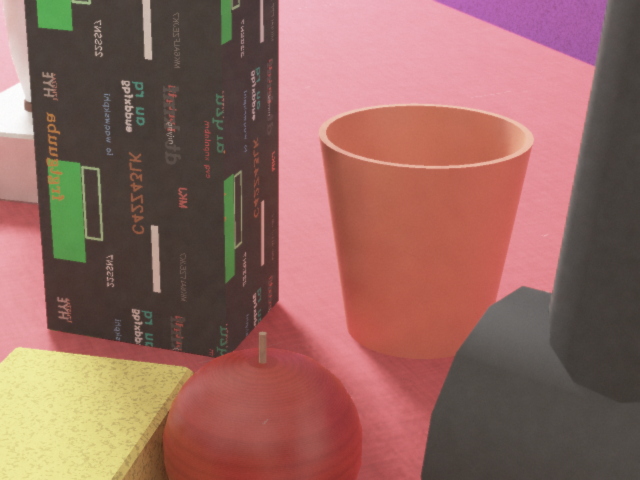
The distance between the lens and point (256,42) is 556 millimeters.
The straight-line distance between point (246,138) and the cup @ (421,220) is 81 millimeters.
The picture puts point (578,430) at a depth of 254 millimeters.
